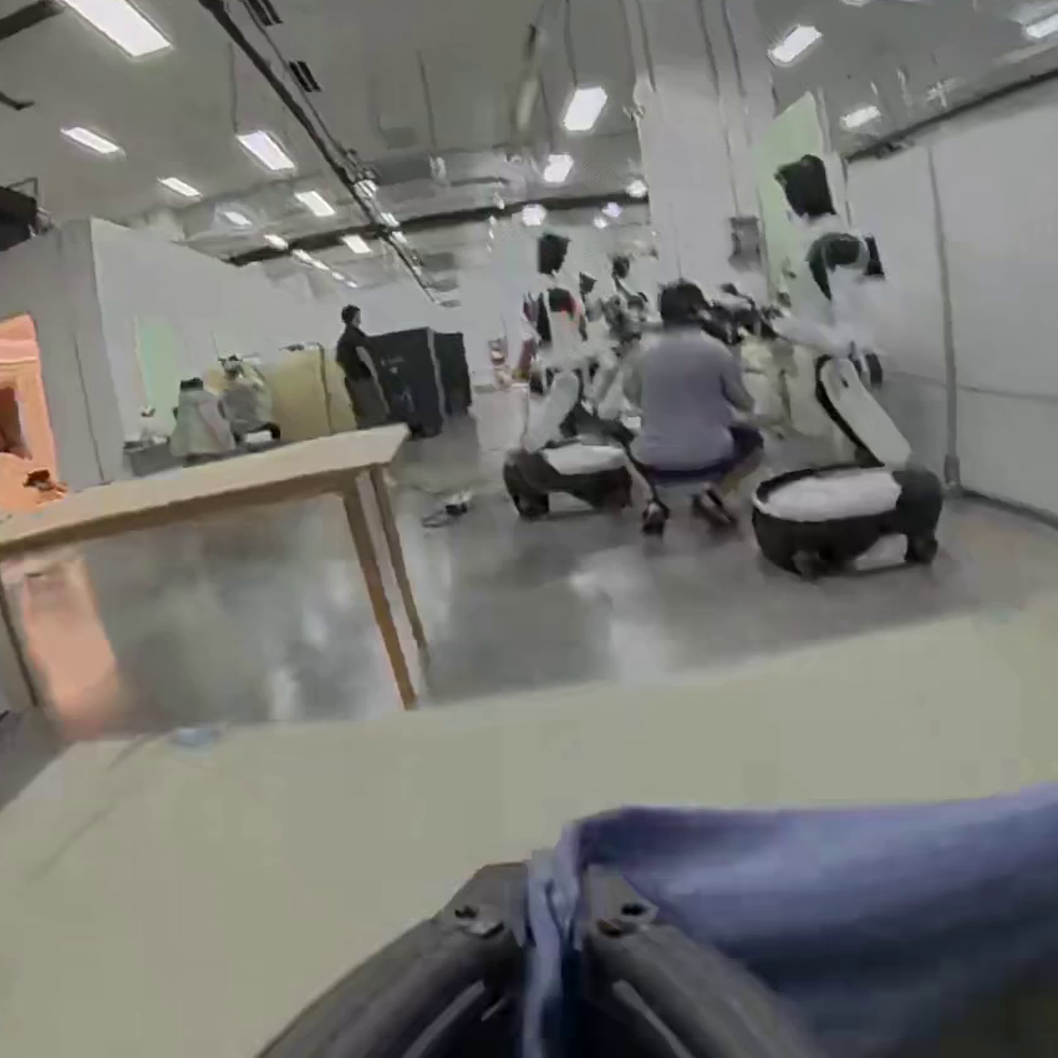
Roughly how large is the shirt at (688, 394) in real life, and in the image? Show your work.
Actual size: about 60.9 cm
Edge pixels: (685, 327), (693, 468)
Size in the image = sqrt((693 - 685)^2 + (468 - 327)^2) = 141 px
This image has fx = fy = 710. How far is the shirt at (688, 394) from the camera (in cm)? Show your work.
Distance from the camera = focal length * actual size / size in the image = 710 * 60.9 / 141 = 306.7 cm
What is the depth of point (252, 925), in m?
0.589
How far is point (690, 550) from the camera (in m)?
3.026
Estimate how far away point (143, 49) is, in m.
3.182
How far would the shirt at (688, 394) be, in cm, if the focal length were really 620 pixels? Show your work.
Distance from the camera = focal length * actual size / size in the image = 620 * 60.9 / 141 = 267.8 cm
